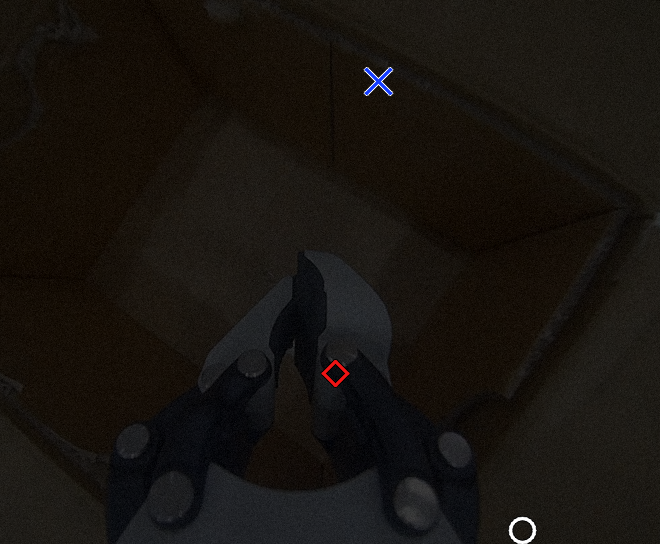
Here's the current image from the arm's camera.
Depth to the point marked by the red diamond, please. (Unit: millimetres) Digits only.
84
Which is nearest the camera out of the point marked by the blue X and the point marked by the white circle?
point marked by the white circle
